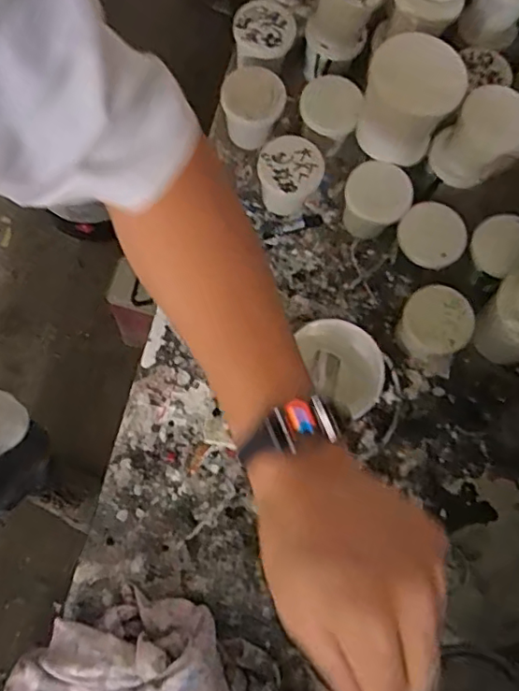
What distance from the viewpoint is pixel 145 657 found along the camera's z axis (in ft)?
1.625

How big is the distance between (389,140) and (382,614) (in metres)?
0.496

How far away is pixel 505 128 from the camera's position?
1.899ft

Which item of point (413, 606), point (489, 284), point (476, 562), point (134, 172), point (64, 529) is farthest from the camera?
point (64, 529)

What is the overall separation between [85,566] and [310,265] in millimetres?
414

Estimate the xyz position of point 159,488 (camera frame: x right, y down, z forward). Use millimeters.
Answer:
(-108, 153, 602)

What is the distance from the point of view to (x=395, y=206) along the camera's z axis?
0.630 meters

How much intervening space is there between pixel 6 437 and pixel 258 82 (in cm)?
47.1

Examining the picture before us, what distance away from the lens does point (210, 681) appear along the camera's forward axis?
1.589 feet

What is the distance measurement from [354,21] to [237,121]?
166mm

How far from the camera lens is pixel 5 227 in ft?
4.480

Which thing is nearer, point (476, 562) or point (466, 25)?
point (476, 562)

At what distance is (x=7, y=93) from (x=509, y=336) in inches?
20.10

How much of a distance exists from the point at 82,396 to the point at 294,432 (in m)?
1.103

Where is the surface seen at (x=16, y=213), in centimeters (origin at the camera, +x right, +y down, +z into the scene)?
(-60.2, -32.6, 136.8)

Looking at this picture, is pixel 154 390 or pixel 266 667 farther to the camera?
pixel 154 390

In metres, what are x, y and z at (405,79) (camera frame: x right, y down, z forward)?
(0.139, -0.256, 0.551)

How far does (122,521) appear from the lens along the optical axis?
1.941 feet

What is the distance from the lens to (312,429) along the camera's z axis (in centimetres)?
30.2

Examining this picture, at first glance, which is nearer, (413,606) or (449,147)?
(413,606)

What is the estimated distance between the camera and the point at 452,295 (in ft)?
2.006

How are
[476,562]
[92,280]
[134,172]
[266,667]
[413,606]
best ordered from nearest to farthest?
[413,606] → [134,172] → [266,667] → [476,562] → [92,280]

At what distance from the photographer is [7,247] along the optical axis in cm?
136.4
